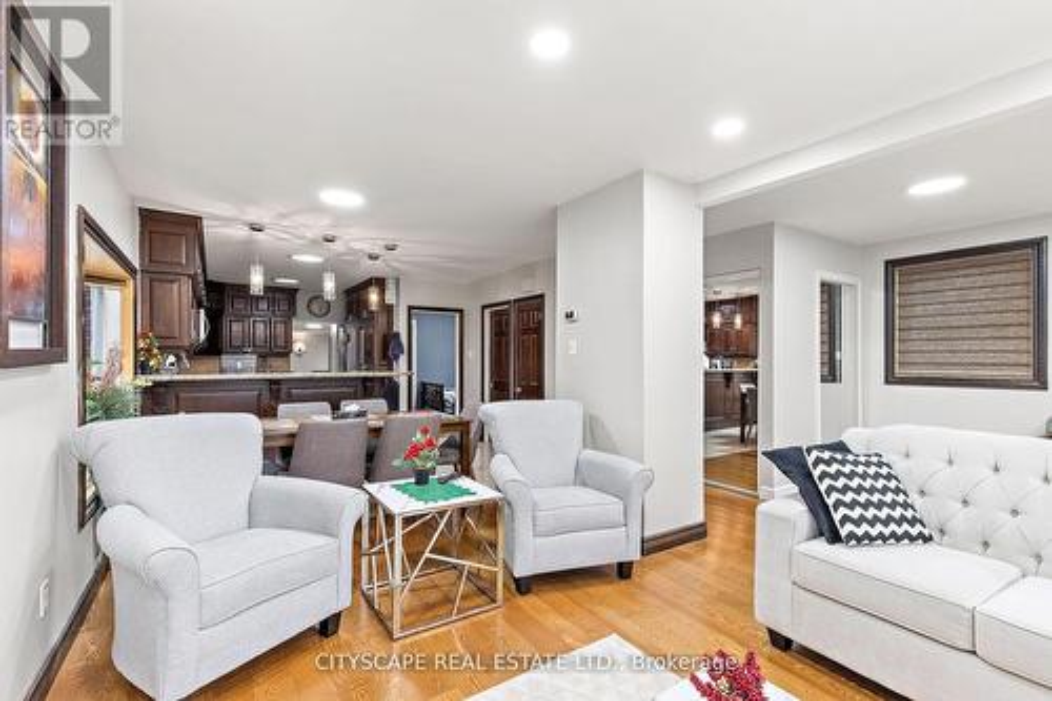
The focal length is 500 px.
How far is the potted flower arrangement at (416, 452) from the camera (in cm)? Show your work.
Opposite edges: (437, 438), (413, 482)
Real size ~ 26.2 cm
Size in pixels = sqrt((437 - 413)**2 + (482 - 438)**2) = 50 px
Distance = focal length * real size / size in pixels = 500 * 26.2 / 50 = 262.0 cm
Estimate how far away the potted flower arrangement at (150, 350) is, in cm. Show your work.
Opposite edges: (150, 331), (150, 374)
Real size ~ 34.3 cm
Size in pixels = 374 - 331 = 43 px
Distance = focal length * real size / size in pixels = 500 * 34.3 / 43 = 398.8 cm
